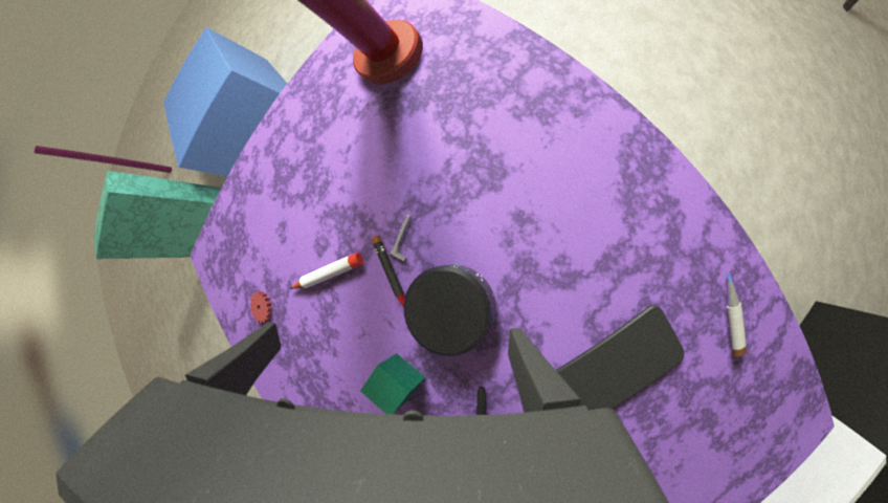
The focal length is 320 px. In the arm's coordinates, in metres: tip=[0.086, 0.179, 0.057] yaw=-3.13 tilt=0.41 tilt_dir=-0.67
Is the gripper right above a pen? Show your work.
Pen: at (389, 268)
Spot straight below the gripper: (476, 293)
Offset right in the image ≈ -0.099 m
Offset up in the image ≈ 0.019 m
Image right, in the arm's axes = (cos(yaw), sin(yaw)) = (cos(-3.13), sin(-3.13)) = (-1.000, -0.012)
Image up, in the arm's axes = (-sin(yaw), cos(yaw)) = (0.012, -1.000)
Move = offset right · image right + offset up · image up = -0.099 · (-1.000, -0.012) + 0.019 · (0.012, -1.000) = (0.099, -0.018) m
New position = tip + move = (0.086, 0.179) + (0.099, -0.018) = (0.185, 0.161) m
Length of the move = √(0.099² + (-0.018)²) = 0.101 m
Lined up (within 0.02 m)? 0.101 ≥ 0.02, so no
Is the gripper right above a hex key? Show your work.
Hex key: at (399, 240)
Spot straight below the gripper: (476, 293)
Offset right in the image ≈ -0.088 m
Offset up in the image ≈ 0.049 m
Image right, in the arm's axes = (cos(yaw), sin(yaw)) = (cos(-3.13), sin(-3.13)) = (-1.000, -0.012)
Image up, in the arm's axes = (-sin(yaw), cos(yaw)) = (0.012, -1.000)
Move = offset right · image right + offset up · image up = -0.088 · (-1.000, -0.012) + 0.049 · (0.012, -1.000) = (0.089, -0.048) m
New position = tip + move = (0.086, 0.179) + (0.089, -0.048) = (0.175, 0.131) m
Length of the move = √(0.089² + (-0.048)²) = 0.101 m
Lined up (within 0.02 m)? 0.101 ≥ 0.02, so no
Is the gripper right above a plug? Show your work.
Plug: at (481, 400)
Spot straight below the gripper: (476, 293)
Offset right in the image ≈ 0.001 m
Offset up in the image ≈ -0.115 m
Image right, in the arm's axes = (cos(yaw), sin(yaw)) = (cos(-3.13), sin(-3.13)) = (-1.000, -0.012)
Image up, in the arm's axes = (-sin(yaw), cos(yaw)) = (0.012, -1.000)
Move = offset right · image right + offset up · image up = 0.001 · (-1.000, -0.012) + (-0.115) · (0.012, -1.000) = (-0.002, 0.115) m
New position = tip + move = (0.086, 0.179) + (-0.002, 0.115) = (0.084, 0.294) m
Length of the move = √((-0.002)² + 0.115²) = 0.115 m
Lined up (within 0.02 m)? 0.115 ≥ 0.02, so no
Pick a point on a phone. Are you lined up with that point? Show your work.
Phone: at (624, 361)
Spot straight below the gripper: (476, 293)
Offset right in the image ≈ 0.139 m
Offset up in the image ≈ -0.067 m
Image right, in the arm's axes = (cos(yaw), sin(yaw)) = (cos(-3.13), sin(-3.13)) = (-1.000, -0.012)
Image up, in the arm's axes = (-sin(yaw), cos(yaw)) = (0.012, -1.000)
Move = offset right · image right + offset up · image up = 0.139 · (-1.000, -0.012) + (-0.067) · (0.012, -1.000) = (-0.140, 0.065) m
New position = tip + move = (0.086, 0.179) + (-0.140, 0.065) = (-0.054, 0.244) m
Length of the move = √((-0.140)² + 0.065²) = 0.154 m
Lined up (within 0.02 m)? 0.154 ≥ 0.02, so no
